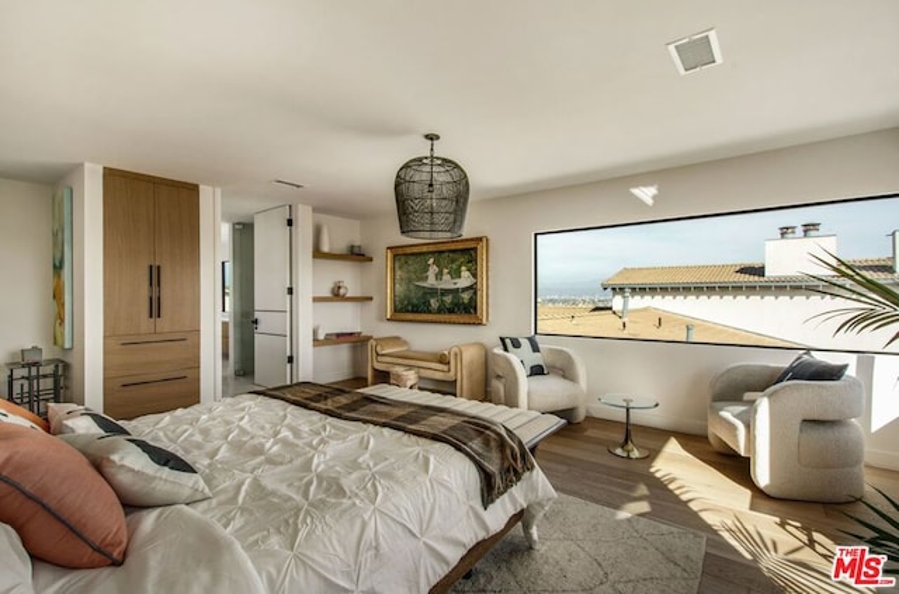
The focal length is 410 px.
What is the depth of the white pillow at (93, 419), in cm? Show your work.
Edges: (50, 429), (128, 429)
Real size ≈ 31.3 cm
Size in the image = 128 - 50 = 78 px
Distance = focal length · real size / size in the image = 410 · 31.3 / 78 = 164.5 cm
